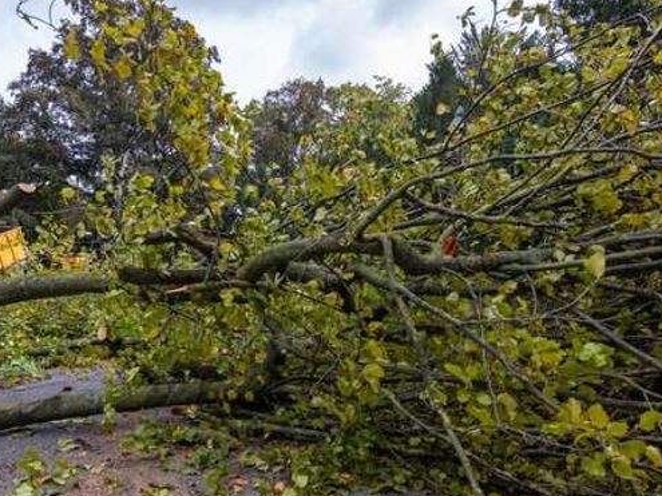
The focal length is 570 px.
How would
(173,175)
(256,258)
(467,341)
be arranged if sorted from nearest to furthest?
(467,341) → (256,258) → (173,175)

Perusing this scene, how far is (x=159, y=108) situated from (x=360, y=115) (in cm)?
200

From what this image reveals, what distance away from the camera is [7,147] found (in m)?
21.5

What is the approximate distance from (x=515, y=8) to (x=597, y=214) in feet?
3.01

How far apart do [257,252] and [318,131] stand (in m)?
1.84

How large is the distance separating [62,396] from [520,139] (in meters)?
2.82

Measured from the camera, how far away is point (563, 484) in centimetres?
186

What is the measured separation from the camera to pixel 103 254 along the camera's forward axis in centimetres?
286

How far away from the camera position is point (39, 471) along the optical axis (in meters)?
2.23

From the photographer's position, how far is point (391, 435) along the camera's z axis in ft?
8.61

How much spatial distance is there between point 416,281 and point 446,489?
0.88 meters

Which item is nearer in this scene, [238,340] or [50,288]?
[238,340]

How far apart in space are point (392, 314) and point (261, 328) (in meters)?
0.58

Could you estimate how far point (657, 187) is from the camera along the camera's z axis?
177cm

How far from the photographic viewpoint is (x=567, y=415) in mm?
1194

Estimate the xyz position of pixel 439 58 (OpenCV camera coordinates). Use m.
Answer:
(0.52, -0.93, 2.76)

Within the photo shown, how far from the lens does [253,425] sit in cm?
285

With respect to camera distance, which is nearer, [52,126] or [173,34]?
[173,34]

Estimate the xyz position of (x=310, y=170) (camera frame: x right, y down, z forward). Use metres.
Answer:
(-0.11, -0.38, 2.75)

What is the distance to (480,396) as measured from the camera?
1.42 metres

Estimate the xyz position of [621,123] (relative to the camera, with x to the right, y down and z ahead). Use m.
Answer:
(1.08, -0.47, 2.21)

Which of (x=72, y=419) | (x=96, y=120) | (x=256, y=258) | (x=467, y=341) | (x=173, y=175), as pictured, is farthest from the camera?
(x=96, y=120)

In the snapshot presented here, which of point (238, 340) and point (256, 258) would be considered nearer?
point (256, 258)
